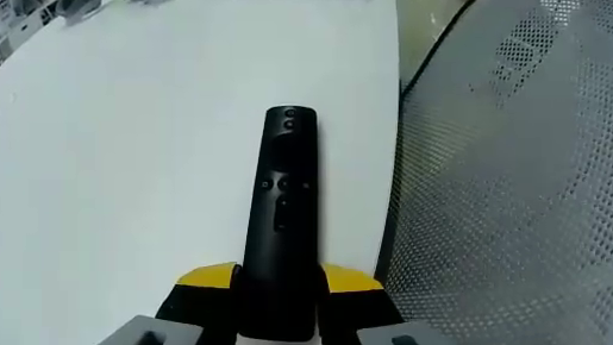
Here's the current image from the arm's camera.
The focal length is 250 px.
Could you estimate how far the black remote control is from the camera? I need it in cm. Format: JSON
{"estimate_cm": 9.7}
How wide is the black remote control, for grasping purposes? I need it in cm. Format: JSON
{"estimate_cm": 3.3}
